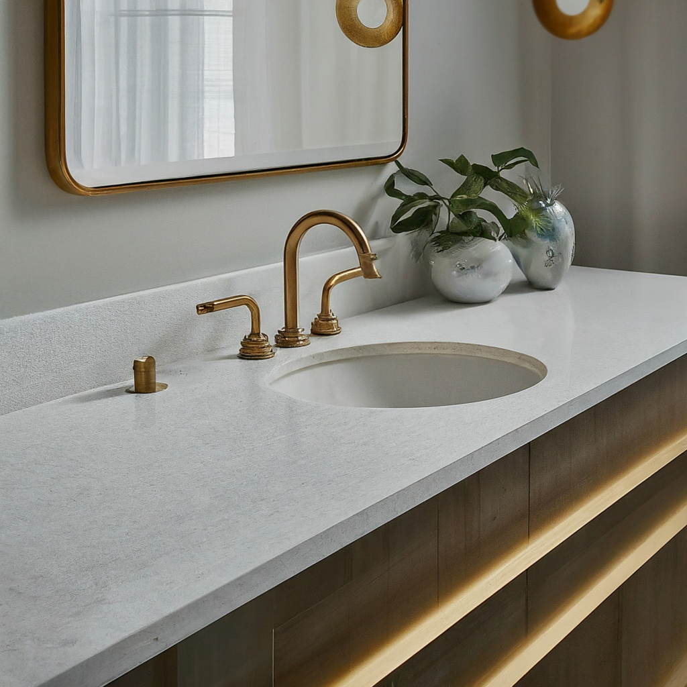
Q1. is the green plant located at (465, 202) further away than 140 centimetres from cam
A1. Yes

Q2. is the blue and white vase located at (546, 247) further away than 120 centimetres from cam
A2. Yes

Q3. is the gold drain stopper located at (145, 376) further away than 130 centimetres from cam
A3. Yes

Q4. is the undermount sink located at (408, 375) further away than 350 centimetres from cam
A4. No

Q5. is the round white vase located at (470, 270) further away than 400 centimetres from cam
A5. No

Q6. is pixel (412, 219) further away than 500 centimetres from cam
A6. No

